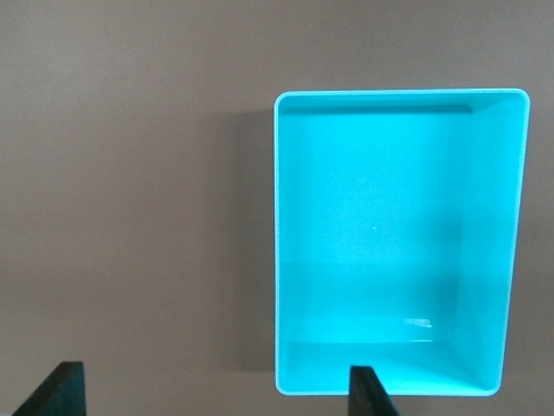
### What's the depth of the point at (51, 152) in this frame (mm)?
The depth is 537 millimetres.

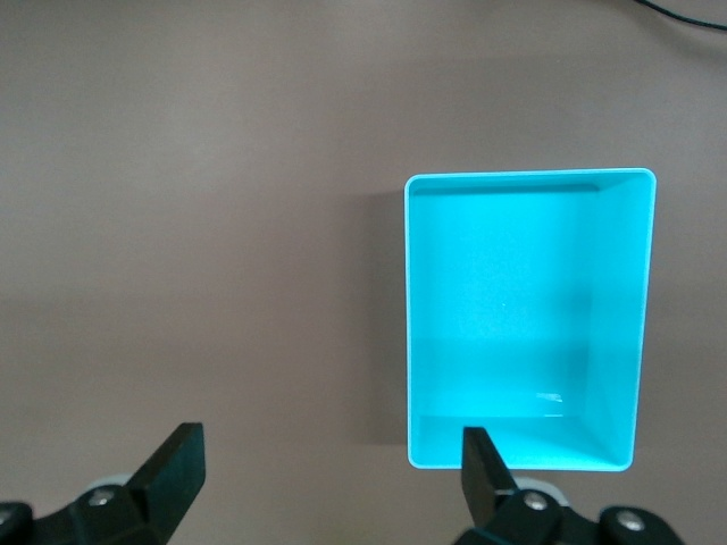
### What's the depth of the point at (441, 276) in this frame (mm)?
The depth is 552 millimetres.

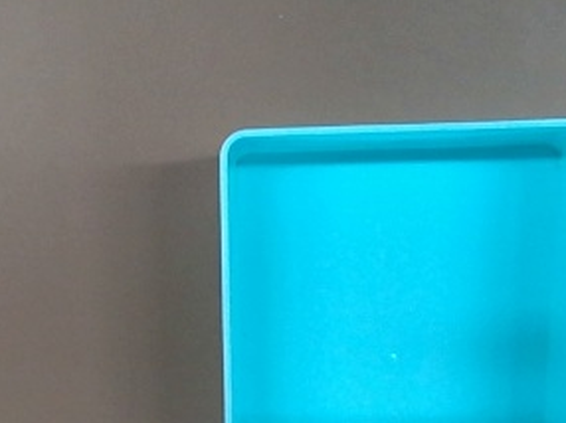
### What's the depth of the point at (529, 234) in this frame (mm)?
The depth is 566 millimetres.

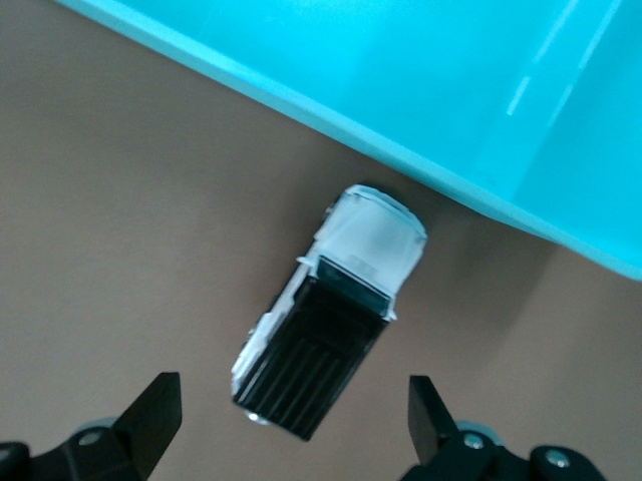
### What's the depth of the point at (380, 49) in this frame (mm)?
The depth is 206 millimetres.

